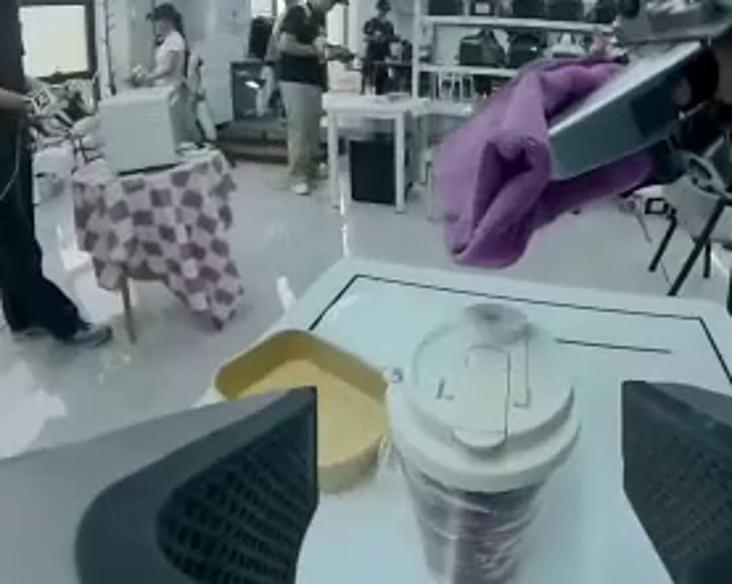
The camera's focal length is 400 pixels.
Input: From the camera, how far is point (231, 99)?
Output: about 523.0cm
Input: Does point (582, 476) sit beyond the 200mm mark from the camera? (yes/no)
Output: yes
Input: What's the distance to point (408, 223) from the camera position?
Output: about 279.7cm
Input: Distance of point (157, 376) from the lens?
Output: about 168.3cm
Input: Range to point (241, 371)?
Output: about 43.3cm
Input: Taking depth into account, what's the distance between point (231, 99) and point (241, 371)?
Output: about 578.5cm
